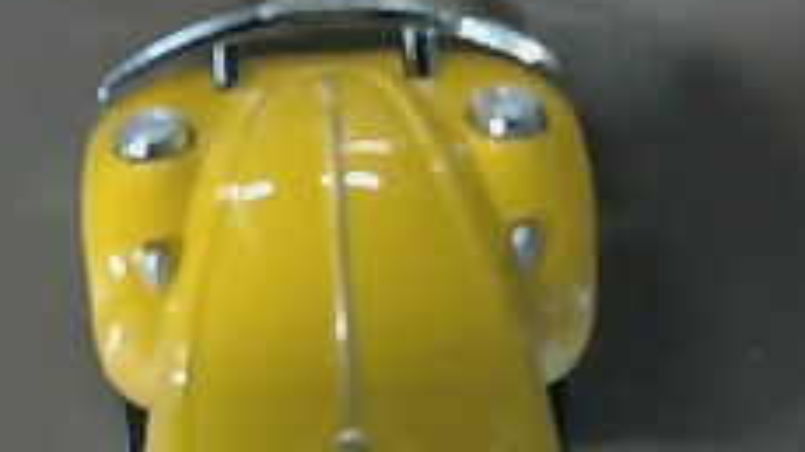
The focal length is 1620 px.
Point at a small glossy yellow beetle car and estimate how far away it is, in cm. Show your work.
Location: (337, 180)
Endpoints: (141, 444), (558, 444)
Size in pixels = 558 - 141 = 417 px
Real size ≈ 3.5 cm
Distance = focal length * real size / size in pixels = 1620 * 3.5 / 417 = 13.6 cm
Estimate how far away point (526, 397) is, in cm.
13.6
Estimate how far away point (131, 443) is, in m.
0.158
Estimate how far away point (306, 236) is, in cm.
13.9
